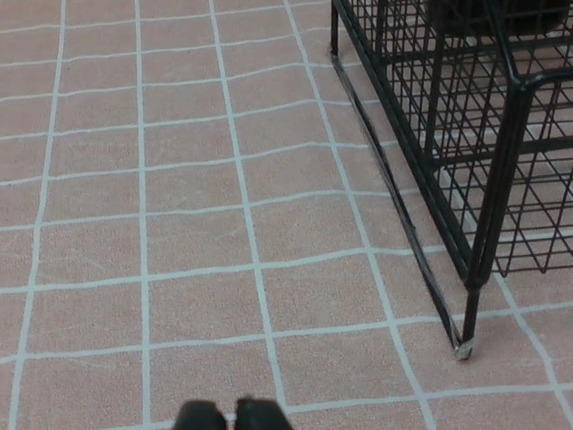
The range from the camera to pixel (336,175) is 39.2 cm.
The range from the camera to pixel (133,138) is 41.9 cm.
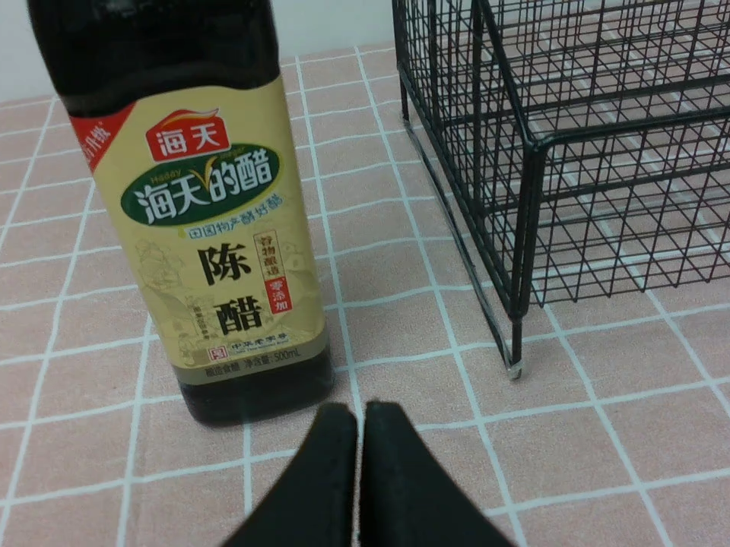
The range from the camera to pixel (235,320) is 24.3 cm.
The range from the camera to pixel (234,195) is 20.8 cm.
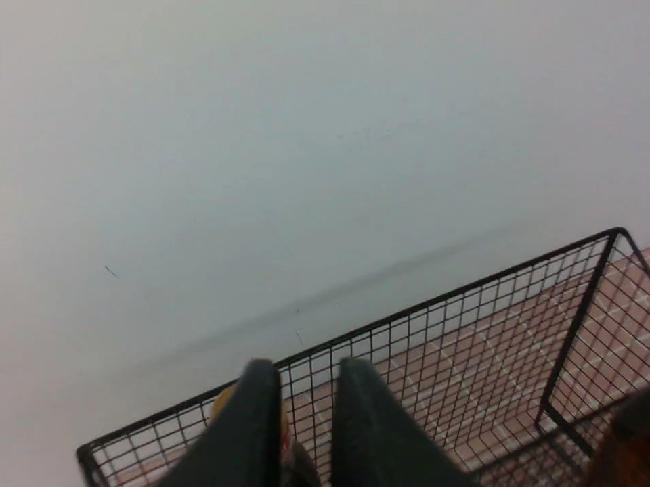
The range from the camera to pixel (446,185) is 48.9 cm.
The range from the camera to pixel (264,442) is 8.4 cm.
